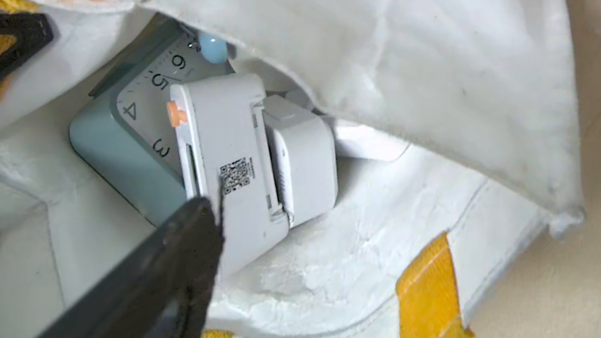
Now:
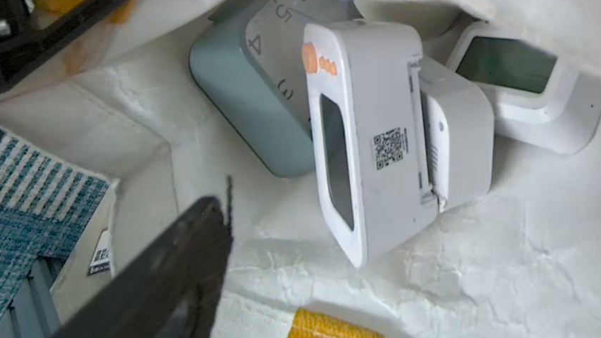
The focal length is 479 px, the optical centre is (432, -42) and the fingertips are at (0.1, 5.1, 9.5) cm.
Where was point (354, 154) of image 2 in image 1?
[203, 183]
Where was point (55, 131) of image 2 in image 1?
out of view
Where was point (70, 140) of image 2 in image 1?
out of view
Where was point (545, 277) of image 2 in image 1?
[364, 258]
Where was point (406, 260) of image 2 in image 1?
[263, 272]
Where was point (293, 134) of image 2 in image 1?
[165, 183]
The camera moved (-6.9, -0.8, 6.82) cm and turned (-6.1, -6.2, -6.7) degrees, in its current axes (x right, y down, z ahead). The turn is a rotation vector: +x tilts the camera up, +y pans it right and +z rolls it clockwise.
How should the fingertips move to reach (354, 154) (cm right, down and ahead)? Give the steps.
Match in image 1: (203, 183)
Lens distortion: small
Without the rotation = (203, 183) rotated by (6.1, 6.2, 6.7) degrees = (252, 93)
Shift in x = 252 - 354 = -102 px
Pixels from centre = 252 - 432 = -180 px
Depth = (focal length * move right - pixels from centre * move ahead) / shift = (479 * (-6.9) - (-180) * 6.82) / (-102) = (-3305.1 - (-1227.6)) / (-102) = -2077.5 / (-102) = 20.4 cm
Right of the camera: about -3.3 cm
Down from the camera: about 7.8 cm
Offset = (right, down, depth) - fingertips = (-3.3, 7.8, 20.4) - (0.1, 5.1, 9.5) = (-3.4, 2.7, 10.9) cm
Is that point where the fingertips would close? no
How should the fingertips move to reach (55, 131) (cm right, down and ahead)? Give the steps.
Match in image 1: out of view, so can't triangulate
Estimated depth: about 19.6 cm
Right of the camera: about -15.4 cm
Down from the camera: about 6.6 cm
Offset = (right, down, depth) - fingertips = (-15.4, 6.6, 19.6) - (0.1, 5.1, 9.5) = (-15.5, 1.5, 10.1) cm
Is that point where the fingertips would close? no
